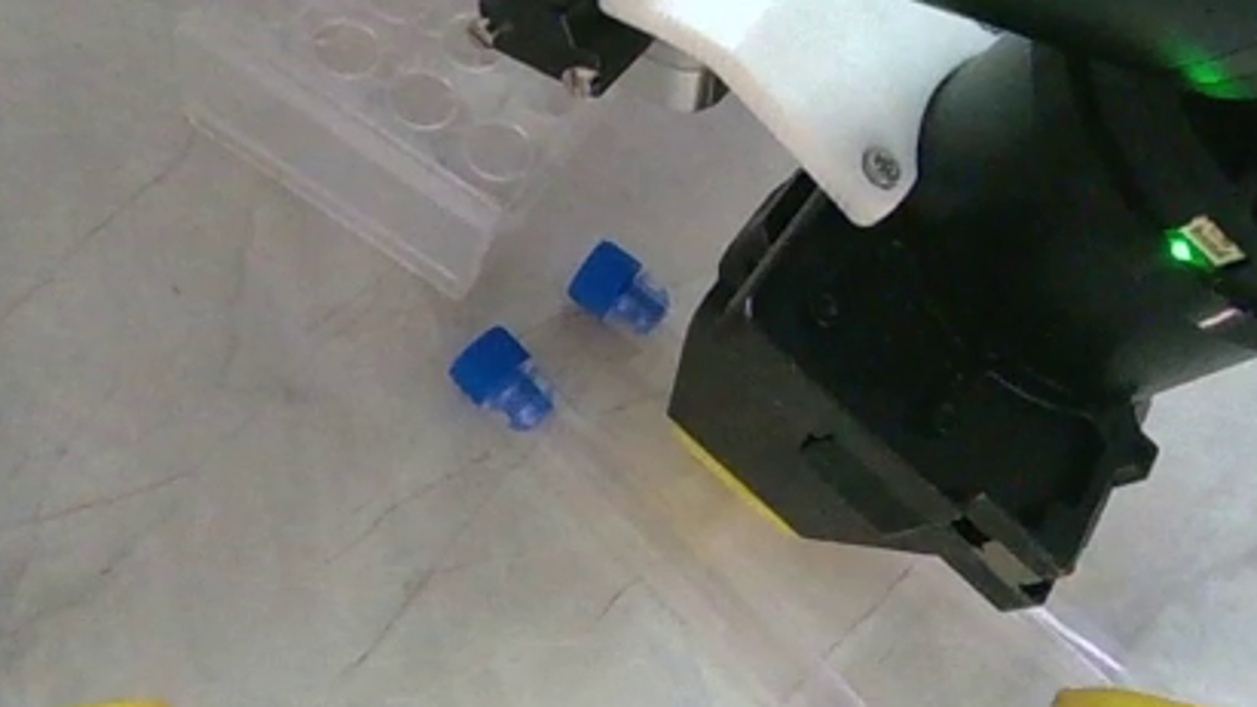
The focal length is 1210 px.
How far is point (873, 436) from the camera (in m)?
0.161
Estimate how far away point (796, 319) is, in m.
0.162
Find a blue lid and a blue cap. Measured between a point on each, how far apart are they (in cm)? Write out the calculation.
Blue lid: at (600, 283), depth ≈ 26.2 cm
Blue cap: at (500, 377), depth ≈ 24.8 cm
Offset across the image ≈ 2.9 cm
Depth offset = 26.2 − 24.8 = 1.4 cm
Distance = √(offset across the image² + depth offset²) = √(2.9² + 1.4²) = 3.2 cm
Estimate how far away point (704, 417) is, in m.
0.215
